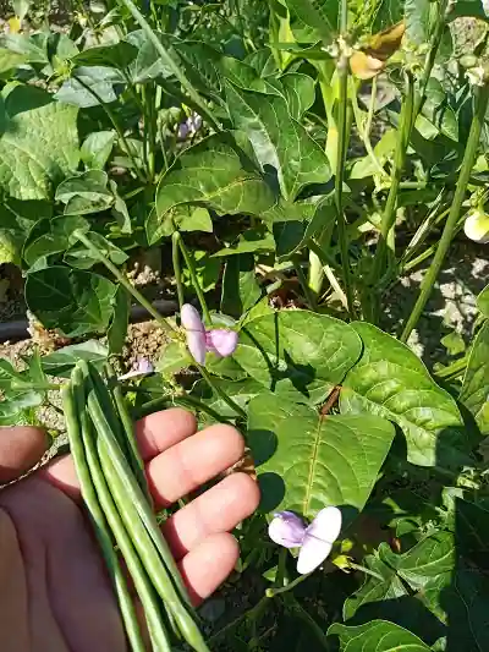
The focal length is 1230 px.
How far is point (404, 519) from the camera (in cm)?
71.0
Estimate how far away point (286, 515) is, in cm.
61.3
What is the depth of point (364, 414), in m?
0.669
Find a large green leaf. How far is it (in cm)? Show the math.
Location: (314, 455)
Edges: (248, 440), (379, 469)
Apparent size = sqrt((379 - 248)**2 + (469 - 440)**2) = 134 px
Physical size ~ 6.9 cm
Distance = focal length * physical size / apparent size = 1230 * 6.9 / 134 = 63.3 cm
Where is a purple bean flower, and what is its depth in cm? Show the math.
Location: (307, 536)
Edges: (268, 535), (339, 535)
Apparent size = 339 - 268 = 71 px
Physical size ~ 3.5 cm
Distance = focal length * physical size / apparent size = 1230 * 3.5 / 71 = 60.6 cm
